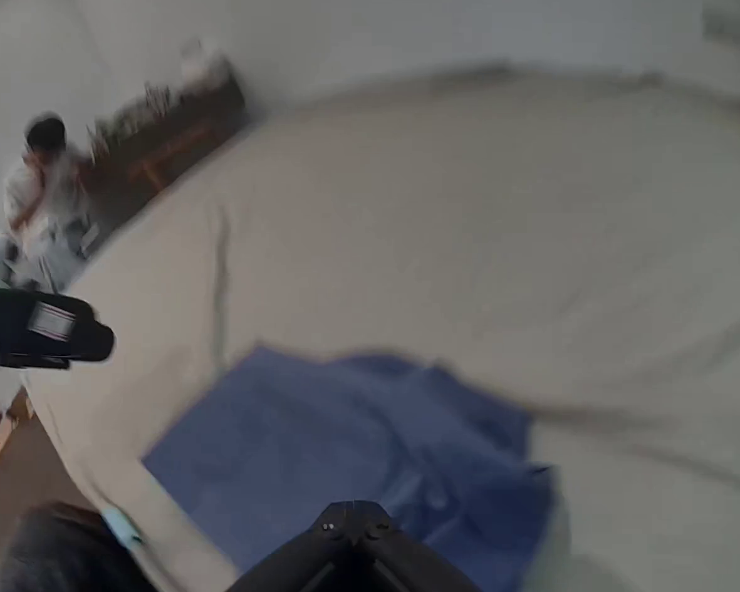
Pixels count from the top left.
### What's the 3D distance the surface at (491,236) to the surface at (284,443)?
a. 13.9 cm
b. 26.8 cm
b.

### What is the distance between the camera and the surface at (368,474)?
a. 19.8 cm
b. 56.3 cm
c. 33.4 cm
a.

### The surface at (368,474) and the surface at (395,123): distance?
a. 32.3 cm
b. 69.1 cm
b.

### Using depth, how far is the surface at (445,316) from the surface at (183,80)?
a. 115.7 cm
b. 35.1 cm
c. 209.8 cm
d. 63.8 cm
c.

